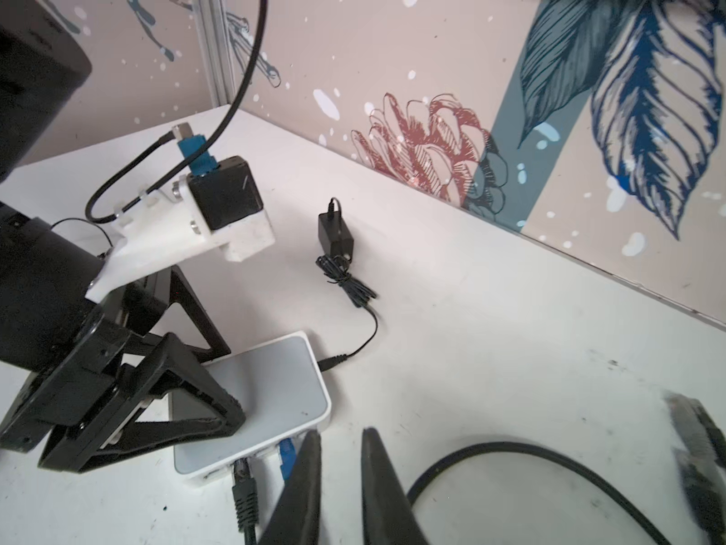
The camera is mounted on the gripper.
Q1. Quick sanity check: the blue plug near (286, 453) more than 10 centimeters out from the camera?
A1. yep

Q2. how far away is the spot at (536, 129) from the camera in this shot
Use centimetres. Digits only.
A2. 38.4

Q3. Tell me the distance from the viewpoint to the spot at (622, 319). Use centimetres. Digits only.
A3. 33.0

Q4. Measure how far the spot at (643, 509) and the blue plug near (286, 453) are from each other. Use centimetres. Digits only.
A4. 23.8

Q5. Order the spot at (16, 124) and the spot at (340, 456) by distance to the camera: which is closest?
A5. spot at (16, 124)

Q6. Could you estimate how far the spot at (643, 509) is from the camera in centimetres? Digits only.
A6. 21.7

Q7. Is the spot at (420, 285) more distant from the camera than 15 centimeters?
A7. yep

Q8. Looking at this photo, what's the depth of the spot at (163, 30) in centimetres? Digits only.
A8. 51.7

